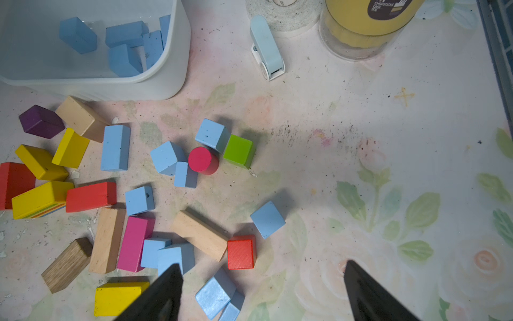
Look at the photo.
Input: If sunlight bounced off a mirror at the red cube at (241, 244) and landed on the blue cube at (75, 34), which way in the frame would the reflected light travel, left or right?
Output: left
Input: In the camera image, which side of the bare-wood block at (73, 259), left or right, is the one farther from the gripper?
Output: left
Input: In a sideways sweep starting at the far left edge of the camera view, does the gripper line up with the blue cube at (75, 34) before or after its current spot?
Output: before
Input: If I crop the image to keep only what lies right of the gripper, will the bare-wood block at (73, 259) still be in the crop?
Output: no
